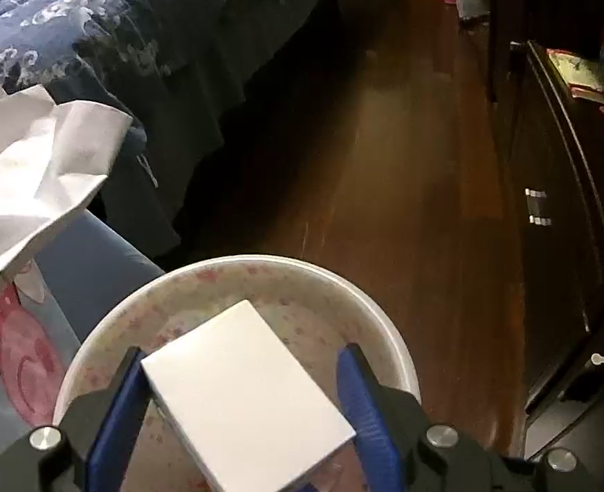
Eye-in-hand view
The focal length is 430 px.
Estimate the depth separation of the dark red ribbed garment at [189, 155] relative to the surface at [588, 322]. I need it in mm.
not in frame
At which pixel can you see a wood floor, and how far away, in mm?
[383, 174], 1008 mm
